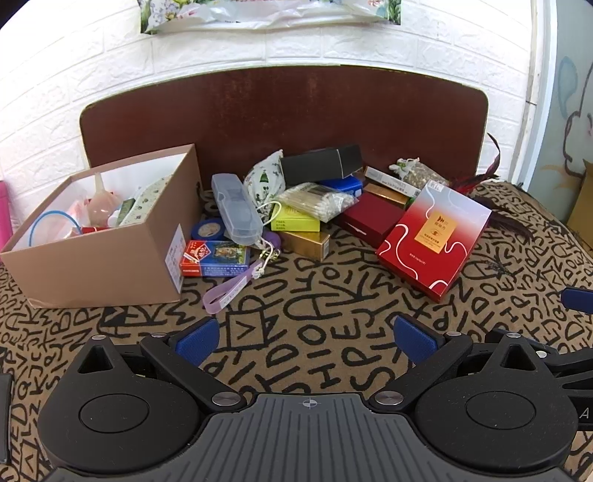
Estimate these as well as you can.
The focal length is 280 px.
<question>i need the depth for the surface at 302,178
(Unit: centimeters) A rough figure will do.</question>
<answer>Close to 41 centimeters.</answer>
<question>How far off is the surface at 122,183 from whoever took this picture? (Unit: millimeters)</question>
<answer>The surface at 122,183 sits about 444 millimeters away.</answer>
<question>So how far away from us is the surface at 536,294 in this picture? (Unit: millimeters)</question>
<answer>I'd estimate 311 millimeters.</answer>
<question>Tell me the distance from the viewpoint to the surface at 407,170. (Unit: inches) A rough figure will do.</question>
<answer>The depth is 20 inches.</answer>
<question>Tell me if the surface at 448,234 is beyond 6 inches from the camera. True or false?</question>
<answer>true</answer>
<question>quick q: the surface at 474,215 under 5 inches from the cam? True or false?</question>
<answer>false</answer>
